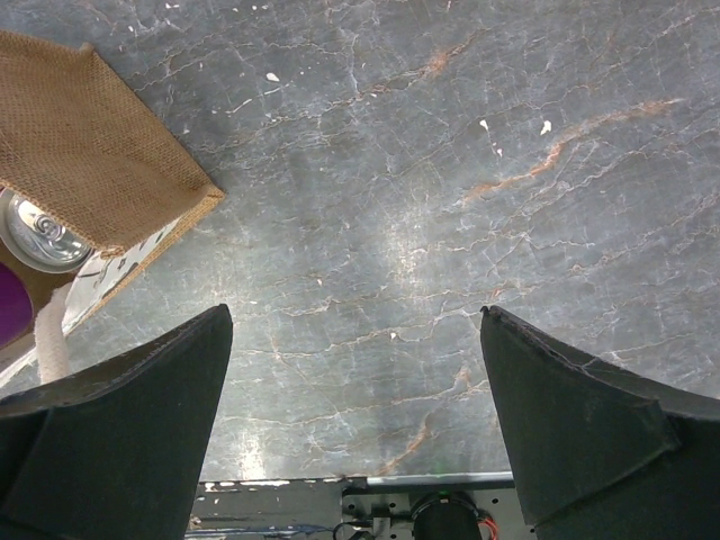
**Question:** Let me know the depth of the point at 444,506. Use a full sentence.
**Answer:** The point at 444,506 has a depth from the camera of 41.4 centimeters.

**Question:** how far away is the point at 509,177 from the camera in this shot
Use a full sentence.
**Answer:** The point at 509,177 lies at roughly 34.2 centimeters from the camera.

**Question:** Check which of the point at 708,431 and the point at 236,458 is farther from the camera. Use a full sentence.
**Answer:** In this photo, of the point at 708,431 and the point at 236,458, the more distant one is the point at 236,458.

**Question:** What is the depth value of the point at 429,250? Use a full sentence.
**Answer:** The camera's distance to the point at 429,250 comes out to 35.9 centimeters.

**Question:** the point at 258,302 further than 22 centimeters from cam
(yes/no)
**Answer:** yes

**Question:** camera to the point at 421,473 distance pls
Use a full sentence.
**Answer:** Seen from the camera, the point at 421,473 lies at a depth of 42.8 centimeters.

**Question:** Based on this photo, what's the distance between the point at 421,473 and the point at 429,250? Use a full sentence.
**Answer:** The vector from the point at 421,473 to the point at 429,250 has a length of 22.5 centimeters.

**Question:** Distance from the point at 236,458 to the point at 708,431? Use a full sentence.
**Answer:** As the crow flies, the point at 708,431 to the point at 236,458 is 43.3 centimeters.

